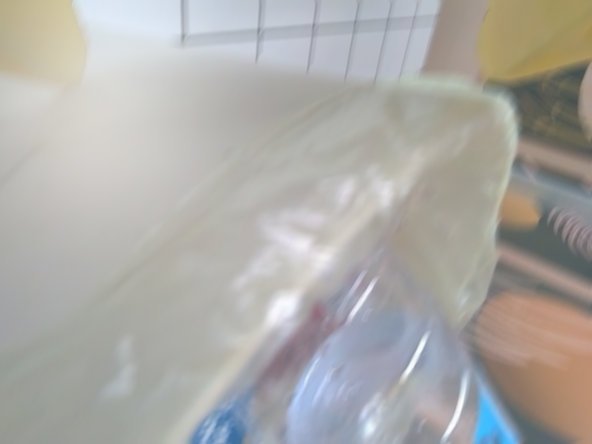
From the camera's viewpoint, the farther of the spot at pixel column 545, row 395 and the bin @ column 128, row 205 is the spot at pixel column 545, row 395.
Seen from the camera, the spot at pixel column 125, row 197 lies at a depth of 7 centimetres.
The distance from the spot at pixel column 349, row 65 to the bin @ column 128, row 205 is 59 centimetres.
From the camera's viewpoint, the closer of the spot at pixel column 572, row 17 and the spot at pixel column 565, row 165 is the spot at pixel column 572, row 17.
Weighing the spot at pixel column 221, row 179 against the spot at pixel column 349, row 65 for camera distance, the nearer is the spot at pixel column 221, row 179.
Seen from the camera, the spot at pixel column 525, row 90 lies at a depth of 80 centimetres.
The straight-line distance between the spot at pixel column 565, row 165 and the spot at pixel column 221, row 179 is 93 centimetres.
